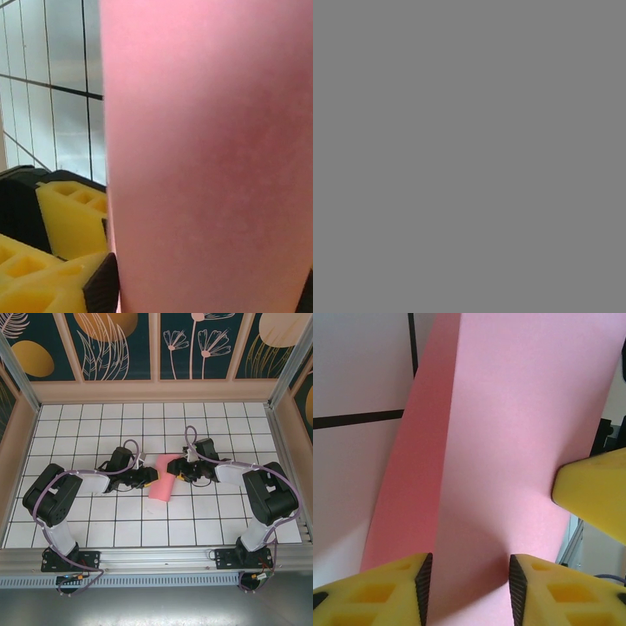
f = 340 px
(1) What's the distance from the claw tips to the curled paper at pixel (237, 147), in mm?
Solution: 55mm.
